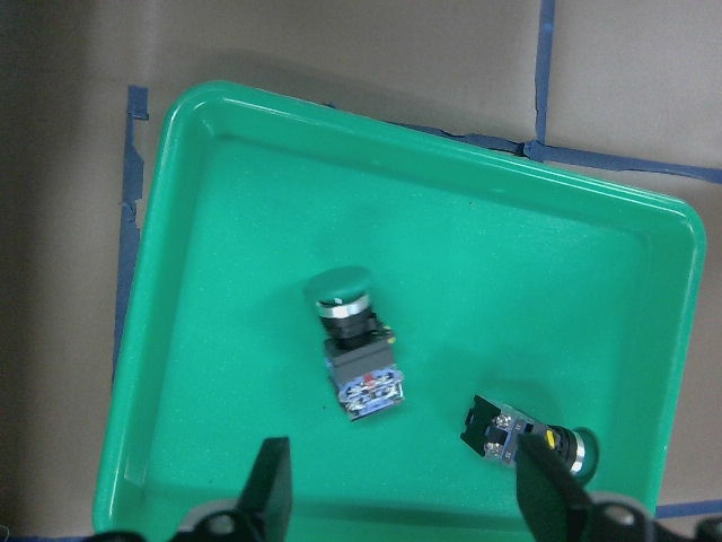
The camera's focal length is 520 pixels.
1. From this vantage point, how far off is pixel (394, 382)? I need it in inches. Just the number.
11.8
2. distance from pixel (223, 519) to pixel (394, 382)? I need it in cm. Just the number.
19.9
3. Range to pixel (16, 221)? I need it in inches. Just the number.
10.6
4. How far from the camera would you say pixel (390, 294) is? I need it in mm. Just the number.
317
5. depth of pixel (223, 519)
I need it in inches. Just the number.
4.2
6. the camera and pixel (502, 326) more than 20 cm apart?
Yes
